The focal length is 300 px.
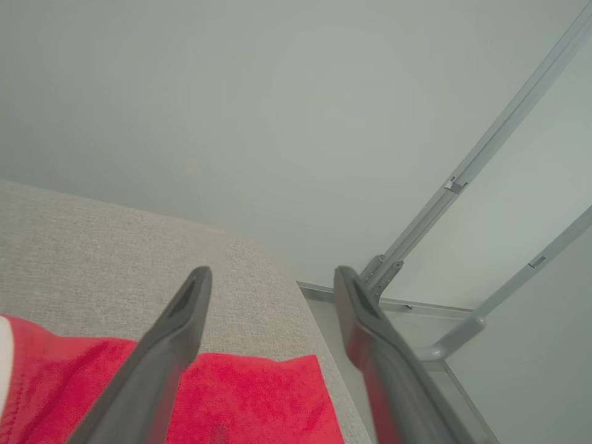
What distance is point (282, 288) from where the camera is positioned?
1.084ft

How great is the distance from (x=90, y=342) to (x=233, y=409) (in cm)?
9.4

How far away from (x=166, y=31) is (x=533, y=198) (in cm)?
99.0

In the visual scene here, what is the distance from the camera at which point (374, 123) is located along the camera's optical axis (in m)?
0.641

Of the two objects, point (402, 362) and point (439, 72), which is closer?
point (402, 362)

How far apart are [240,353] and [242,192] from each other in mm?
458

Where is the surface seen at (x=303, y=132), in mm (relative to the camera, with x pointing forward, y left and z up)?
(608, -12, 173)

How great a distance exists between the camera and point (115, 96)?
479 mm

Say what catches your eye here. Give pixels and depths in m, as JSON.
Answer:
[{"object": "garment", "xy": [254, 394], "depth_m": 0.194}]

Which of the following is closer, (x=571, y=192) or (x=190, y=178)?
(x=190, y=178)

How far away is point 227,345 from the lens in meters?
0.223

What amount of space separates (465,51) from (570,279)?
0.530 meters

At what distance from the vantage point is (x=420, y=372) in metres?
0.068

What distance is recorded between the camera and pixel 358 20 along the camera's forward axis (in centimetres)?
53.0

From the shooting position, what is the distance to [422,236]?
33.18 inches

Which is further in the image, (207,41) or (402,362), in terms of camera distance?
(207,41)

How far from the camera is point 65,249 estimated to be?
0.708 ft

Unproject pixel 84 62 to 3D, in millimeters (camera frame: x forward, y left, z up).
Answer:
(443, 319, 242)
